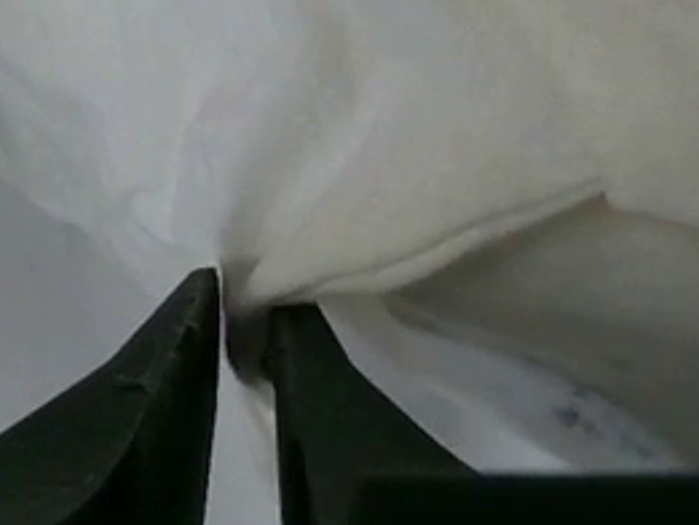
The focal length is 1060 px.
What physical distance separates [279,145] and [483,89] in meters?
0.032

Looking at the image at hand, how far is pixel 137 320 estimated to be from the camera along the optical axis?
0.258 m

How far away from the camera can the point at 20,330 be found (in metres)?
0.317

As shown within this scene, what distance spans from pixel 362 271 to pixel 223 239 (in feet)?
0.083

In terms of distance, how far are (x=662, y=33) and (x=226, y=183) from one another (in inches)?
2.55

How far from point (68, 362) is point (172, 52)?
6.41 inches

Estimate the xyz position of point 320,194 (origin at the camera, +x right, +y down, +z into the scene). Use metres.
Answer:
(-0.004, -0.009, 0.139)

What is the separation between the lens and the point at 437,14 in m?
0.123

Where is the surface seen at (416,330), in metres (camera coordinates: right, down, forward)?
(0.010, 0.010, 0.156)

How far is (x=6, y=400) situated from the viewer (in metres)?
0.345

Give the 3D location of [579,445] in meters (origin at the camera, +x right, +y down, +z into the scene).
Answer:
(0.031, 0.025, 0.149)

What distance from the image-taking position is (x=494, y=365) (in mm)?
152

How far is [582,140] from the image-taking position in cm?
12.1

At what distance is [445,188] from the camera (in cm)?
12.8

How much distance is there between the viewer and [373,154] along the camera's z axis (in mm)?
133

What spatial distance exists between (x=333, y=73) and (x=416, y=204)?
20mm

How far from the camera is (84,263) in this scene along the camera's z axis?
0.271 meters
